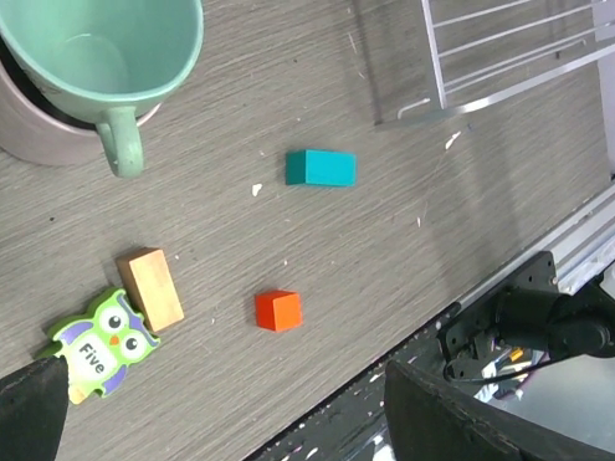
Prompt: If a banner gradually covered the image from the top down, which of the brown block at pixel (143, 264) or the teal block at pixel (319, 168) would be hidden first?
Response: the teal block

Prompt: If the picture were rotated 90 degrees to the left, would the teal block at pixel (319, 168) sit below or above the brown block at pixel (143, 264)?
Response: above

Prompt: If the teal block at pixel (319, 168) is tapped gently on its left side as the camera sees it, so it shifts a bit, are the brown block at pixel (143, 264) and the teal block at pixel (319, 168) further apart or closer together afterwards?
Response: further apart

